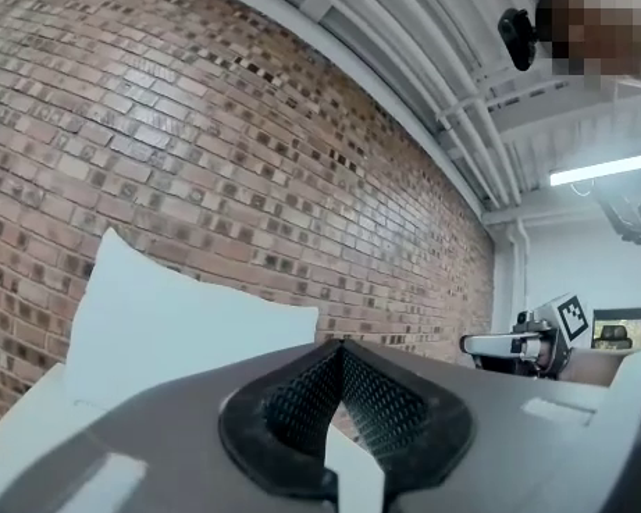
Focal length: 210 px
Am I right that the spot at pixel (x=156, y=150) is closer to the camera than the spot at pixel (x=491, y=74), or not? Yes.
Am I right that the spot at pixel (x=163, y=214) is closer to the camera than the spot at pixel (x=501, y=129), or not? Yes.
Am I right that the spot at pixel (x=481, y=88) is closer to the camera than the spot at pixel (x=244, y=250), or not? No.
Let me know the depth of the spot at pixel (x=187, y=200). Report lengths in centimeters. Roughly 56.6 centimeters.
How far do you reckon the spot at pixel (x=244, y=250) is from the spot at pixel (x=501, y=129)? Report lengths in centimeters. Around 212.3 centimeters, point to point.
